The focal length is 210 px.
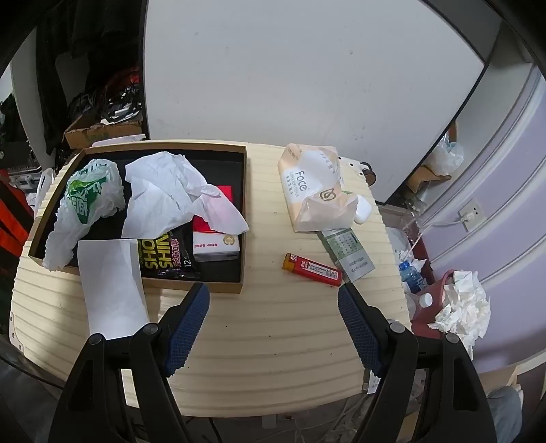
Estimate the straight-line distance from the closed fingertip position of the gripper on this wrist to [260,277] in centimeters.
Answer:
10.9

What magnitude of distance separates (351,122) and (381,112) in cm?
7.3

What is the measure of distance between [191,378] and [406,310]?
0.303 metres

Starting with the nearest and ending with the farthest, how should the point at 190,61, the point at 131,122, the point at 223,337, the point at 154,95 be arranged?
1. the point at 223,337
2. the point at 190,61
3. the point at 154,95
4. the point at 131,122

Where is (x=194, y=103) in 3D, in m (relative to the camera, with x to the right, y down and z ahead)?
(-0.153, -0.254, 0.336)

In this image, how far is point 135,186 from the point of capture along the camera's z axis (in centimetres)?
19.1

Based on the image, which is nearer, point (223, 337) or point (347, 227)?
point (223, 337)

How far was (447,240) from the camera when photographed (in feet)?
1.767

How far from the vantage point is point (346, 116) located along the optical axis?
36.8 centimetres

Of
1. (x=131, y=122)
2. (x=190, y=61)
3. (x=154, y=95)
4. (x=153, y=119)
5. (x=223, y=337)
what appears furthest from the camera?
(x=131, y=122)

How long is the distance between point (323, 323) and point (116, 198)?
0.945 ft

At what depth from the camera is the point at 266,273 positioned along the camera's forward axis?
24.1 centimetres

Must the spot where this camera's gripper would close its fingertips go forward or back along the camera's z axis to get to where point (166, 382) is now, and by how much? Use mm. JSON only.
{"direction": "back", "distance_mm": 82}

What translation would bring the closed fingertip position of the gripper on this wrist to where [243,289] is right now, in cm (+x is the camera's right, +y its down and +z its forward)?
(-3.3, 2.7, 9.5)

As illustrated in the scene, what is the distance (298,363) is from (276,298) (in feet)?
0.260

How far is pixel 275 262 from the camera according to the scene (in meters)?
0.251

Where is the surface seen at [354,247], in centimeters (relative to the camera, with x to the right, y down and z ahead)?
(11.3, 2.0, 27.5)

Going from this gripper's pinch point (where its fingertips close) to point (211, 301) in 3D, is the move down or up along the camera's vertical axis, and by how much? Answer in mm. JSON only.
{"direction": "down", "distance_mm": 36}

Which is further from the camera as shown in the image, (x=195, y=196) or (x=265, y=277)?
(x=265, y=277)

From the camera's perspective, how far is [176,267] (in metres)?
0.199

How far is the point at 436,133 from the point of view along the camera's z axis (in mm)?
362

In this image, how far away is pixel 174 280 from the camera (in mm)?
192

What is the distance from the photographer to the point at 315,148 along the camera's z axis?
27.8 centimetres

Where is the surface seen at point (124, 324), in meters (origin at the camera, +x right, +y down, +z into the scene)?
(-0.141, 0.088, 0.151)

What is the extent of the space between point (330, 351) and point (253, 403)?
105 millimetres

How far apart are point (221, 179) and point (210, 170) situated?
1.05 inches

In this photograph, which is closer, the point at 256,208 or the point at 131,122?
the point at 256,208
